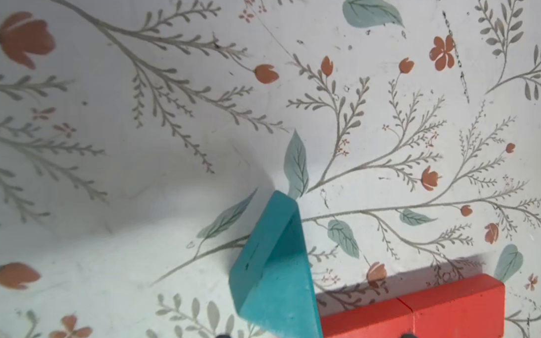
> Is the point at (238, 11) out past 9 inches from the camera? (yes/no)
No
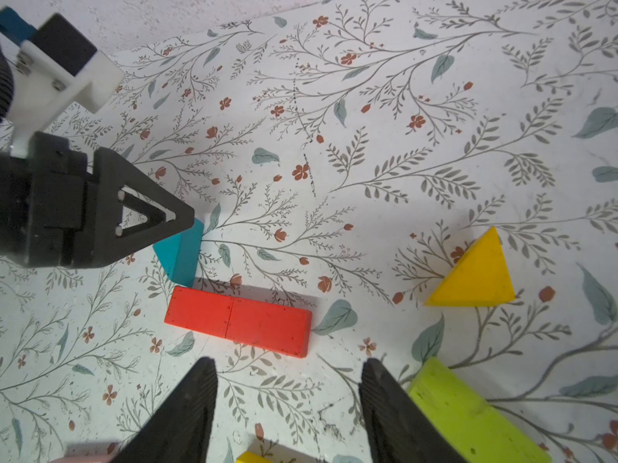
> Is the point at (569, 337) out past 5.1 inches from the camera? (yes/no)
Yes
